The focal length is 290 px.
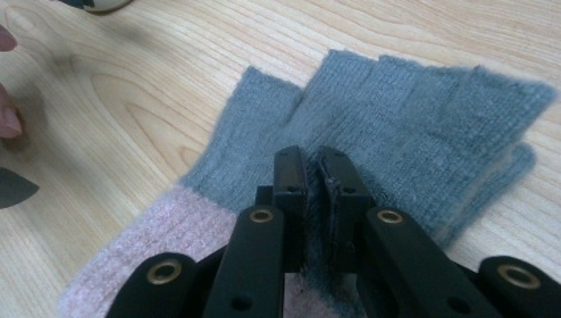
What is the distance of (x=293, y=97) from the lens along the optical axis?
136mm

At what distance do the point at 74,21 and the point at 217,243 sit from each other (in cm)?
20.6

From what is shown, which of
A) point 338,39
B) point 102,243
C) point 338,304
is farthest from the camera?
point 338,39

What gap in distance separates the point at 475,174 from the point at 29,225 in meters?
0.201

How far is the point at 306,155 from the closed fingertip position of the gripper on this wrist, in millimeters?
8

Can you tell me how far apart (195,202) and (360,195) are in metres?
0.079

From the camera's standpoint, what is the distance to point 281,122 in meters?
0.129

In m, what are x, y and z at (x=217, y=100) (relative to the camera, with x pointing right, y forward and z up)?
(-0.034, 0.158, 0.032)

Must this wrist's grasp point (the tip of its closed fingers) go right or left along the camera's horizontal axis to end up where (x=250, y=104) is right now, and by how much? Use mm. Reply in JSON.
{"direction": "left", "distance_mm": 24}

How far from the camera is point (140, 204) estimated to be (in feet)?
0.460

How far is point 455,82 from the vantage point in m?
0.111

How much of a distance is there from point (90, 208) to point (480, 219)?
0.571 feet

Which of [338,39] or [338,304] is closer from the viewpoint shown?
[338,304]

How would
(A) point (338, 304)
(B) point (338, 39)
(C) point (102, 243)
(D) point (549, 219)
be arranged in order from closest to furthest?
(A) point (338, 304) → (D) point (549, 219) → (C) point (102, 243) → (B) point (338, 39)

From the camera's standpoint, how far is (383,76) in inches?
4.95

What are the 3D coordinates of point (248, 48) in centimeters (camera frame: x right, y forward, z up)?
(-1.9, 17.0, 6.5)

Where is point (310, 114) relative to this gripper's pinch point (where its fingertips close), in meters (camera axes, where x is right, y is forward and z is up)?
(0.004, 0.013, 0.026)

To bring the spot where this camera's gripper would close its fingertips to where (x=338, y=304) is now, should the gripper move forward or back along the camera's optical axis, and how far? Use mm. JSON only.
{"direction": "back", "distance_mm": 24}

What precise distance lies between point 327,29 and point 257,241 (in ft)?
0.469

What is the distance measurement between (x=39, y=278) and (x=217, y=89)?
4.94 inches

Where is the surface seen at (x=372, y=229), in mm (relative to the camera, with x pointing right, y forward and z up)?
(21, 66, -16)

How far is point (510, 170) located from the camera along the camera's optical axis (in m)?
0.095

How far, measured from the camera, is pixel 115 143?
15.7 cm

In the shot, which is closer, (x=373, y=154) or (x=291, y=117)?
(x=373, y=154)

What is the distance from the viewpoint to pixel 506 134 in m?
0.096

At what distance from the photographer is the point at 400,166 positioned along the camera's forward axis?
0.330 ft

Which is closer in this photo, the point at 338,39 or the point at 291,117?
the point at 291,117
